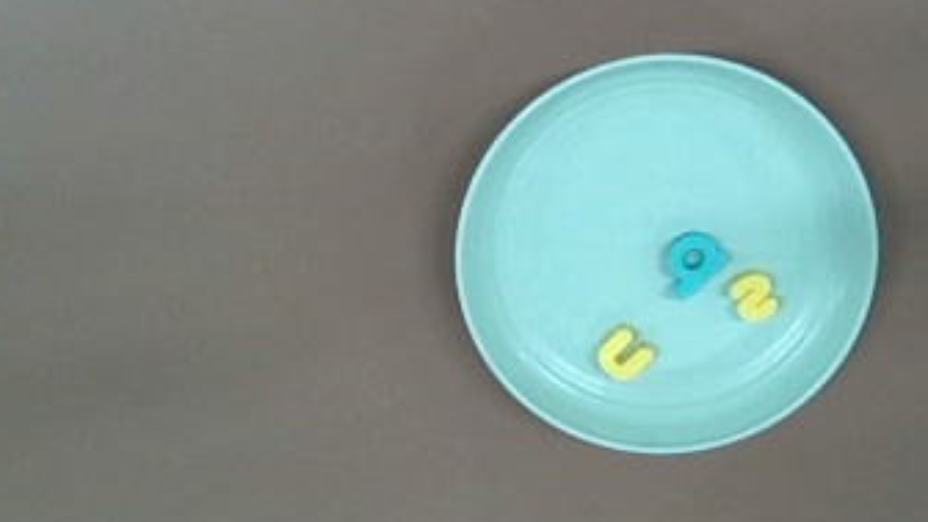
the blue plate - width (centimeters) ... 19.7
distance from camera to the blue plate (centimeters) ... 51.0
